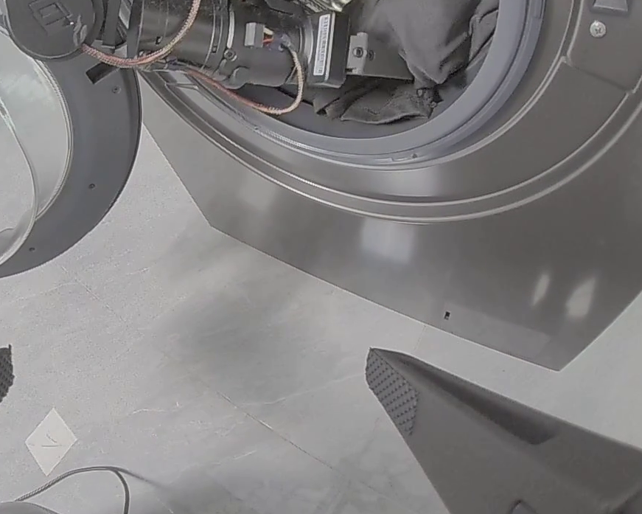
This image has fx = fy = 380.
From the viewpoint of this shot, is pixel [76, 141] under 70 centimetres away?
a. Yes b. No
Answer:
a. Yes
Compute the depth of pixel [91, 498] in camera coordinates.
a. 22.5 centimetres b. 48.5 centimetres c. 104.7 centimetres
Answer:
b. 48.5 centimetres
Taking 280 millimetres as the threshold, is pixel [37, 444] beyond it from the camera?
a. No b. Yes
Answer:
b. Yes
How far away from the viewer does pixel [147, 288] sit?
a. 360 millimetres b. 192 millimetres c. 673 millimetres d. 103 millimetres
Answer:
c. 673 millimetres
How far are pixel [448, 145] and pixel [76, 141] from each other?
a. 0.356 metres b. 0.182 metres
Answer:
a. 0.356 metres
